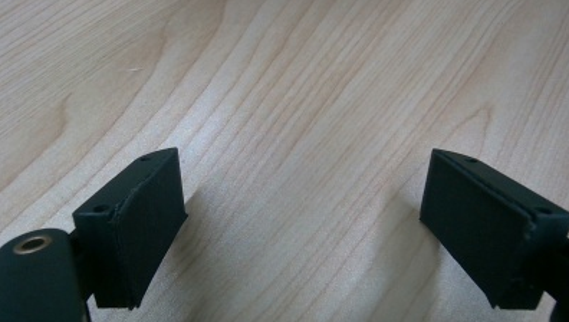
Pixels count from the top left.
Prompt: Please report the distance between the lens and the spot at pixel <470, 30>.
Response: approx. 14.2cm

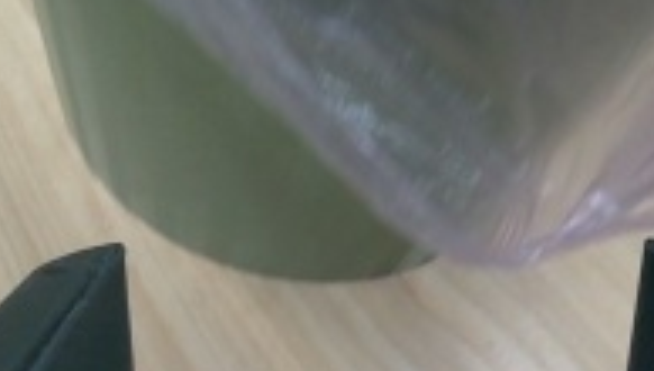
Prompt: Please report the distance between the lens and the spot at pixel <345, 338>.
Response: approx. 21.1cm

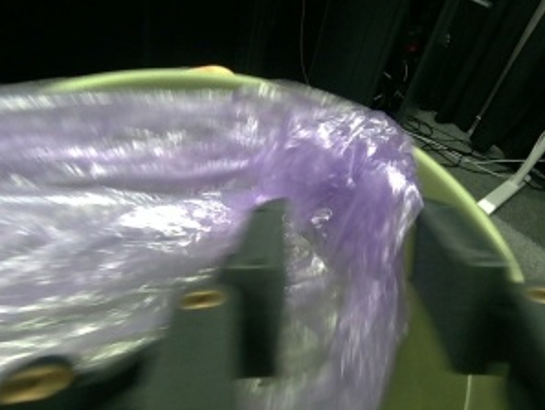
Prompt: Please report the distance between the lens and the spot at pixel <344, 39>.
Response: approx. 143.6cm

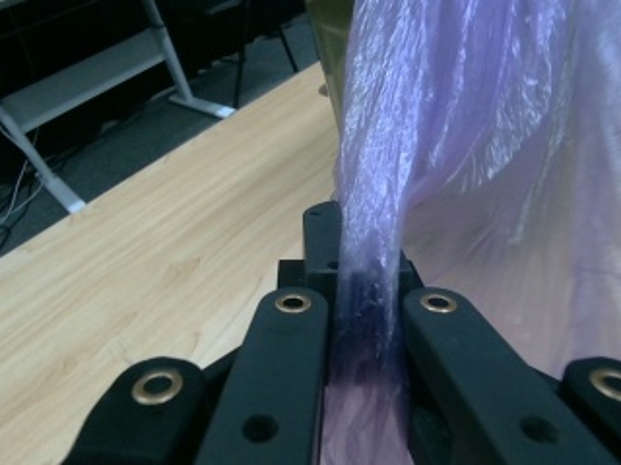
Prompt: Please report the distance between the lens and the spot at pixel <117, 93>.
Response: approx. 207.6cm

